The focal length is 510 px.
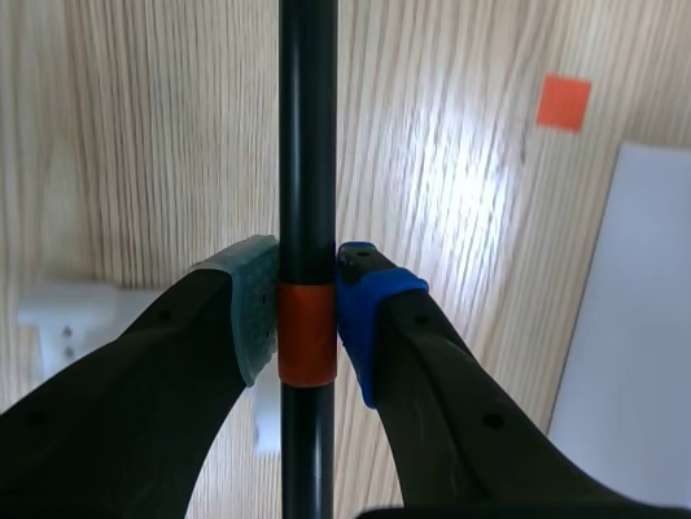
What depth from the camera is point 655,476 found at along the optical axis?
17.6cm

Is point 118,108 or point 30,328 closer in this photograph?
point 118,108

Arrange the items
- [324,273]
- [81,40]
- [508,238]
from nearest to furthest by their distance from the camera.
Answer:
[324,273]
[81,40]
[508,238]

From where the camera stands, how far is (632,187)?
0.625ft

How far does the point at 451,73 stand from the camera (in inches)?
7.03

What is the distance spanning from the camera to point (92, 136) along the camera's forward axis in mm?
170

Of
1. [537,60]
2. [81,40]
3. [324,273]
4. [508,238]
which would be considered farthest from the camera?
[508,238]

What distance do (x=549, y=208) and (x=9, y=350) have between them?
0.709ft

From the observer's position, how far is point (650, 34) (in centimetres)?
18.4

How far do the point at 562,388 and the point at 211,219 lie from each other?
0.173 m

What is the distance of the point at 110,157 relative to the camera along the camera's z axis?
0.172 metres

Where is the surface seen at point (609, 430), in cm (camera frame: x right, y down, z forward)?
(10.6, 6.8, 20.0)

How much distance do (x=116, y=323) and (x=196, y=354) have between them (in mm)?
96

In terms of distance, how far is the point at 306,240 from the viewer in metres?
0.113

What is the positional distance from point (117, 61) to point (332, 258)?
0.105 m

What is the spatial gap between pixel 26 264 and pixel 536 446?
7.18 inches

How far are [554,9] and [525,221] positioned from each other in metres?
0.079

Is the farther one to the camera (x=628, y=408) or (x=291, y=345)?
(x=628, y=408)

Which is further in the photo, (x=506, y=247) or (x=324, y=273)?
(x=506, y=247)

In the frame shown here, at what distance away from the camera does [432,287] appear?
208 mm

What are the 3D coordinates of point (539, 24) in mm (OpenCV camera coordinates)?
(70, -85, 177)

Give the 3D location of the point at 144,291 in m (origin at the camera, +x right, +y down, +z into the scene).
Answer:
(-0.074, 0.012, 0.188)

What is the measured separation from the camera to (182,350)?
8.3 centimetres
